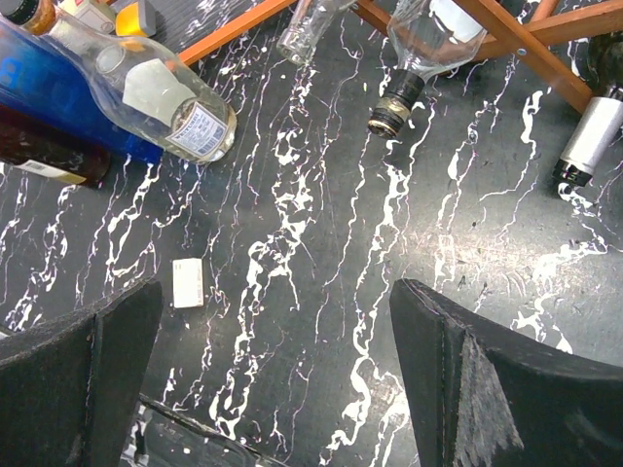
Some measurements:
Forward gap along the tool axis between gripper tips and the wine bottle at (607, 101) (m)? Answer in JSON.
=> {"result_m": 0.205}
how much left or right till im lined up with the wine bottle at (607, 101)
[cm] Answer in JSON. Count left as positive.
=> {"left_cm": -25.2}
